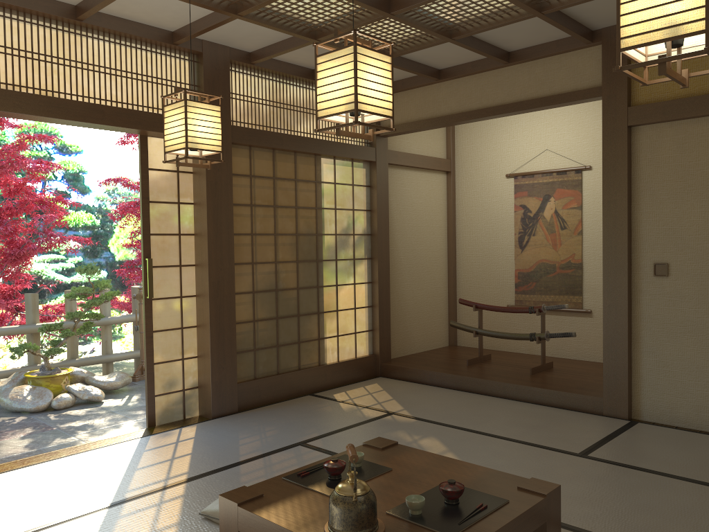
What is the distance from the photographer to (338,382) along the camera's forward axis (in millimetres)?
6012

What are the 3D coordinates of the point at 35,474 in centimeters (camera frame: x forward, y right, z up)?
(373, -194, -127)

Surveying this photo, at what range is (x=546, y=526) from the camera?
2.46 metres

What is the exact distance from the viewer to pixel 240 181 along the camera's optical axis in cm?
519

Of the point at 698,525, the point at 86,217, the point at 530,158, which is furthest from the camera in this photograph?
the point at 86,217

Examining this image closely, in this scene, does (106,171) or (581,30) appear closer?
(581,30)

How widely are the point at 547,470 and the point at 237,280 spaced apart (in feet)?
9.32

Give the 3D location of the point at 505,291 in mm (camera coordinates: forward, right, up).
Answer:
(6954, 1713, -294)

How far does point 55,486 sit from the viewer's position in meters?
3.54

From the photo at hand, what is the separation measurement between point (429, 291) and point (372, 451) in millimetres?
4217

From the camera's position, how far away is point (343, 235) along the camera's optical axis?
611 centimetres

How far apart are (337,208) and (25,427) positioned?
3332 millimetres

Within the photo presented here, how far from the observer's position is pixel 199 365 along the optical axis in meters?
5.00

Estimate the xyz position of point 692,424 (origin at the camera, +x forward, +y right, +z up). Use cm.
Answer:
(444, 245, -114)

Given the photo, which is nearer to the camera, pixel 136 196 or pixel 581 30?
pixel 581 30

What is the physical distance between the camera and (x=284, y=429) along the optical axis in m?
4.58

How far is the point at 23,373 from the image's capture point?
613cm

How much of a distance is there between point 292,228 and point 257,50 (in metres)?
1.55

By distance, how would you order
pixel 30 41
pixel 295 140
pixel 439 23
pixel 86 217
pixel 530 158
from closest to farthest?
pixel 30 41 → pixel 439 23 → pixel 295 140 → pixel 530 158 → pixel 86 217

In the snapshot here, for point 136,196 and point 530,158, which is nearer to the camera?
point 530,158

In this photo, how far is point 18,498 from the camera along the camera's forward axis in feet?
11.1

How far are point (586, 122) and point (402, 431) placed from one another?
3.79 meters

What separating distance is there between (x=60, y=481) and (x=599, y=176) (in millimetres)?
5378
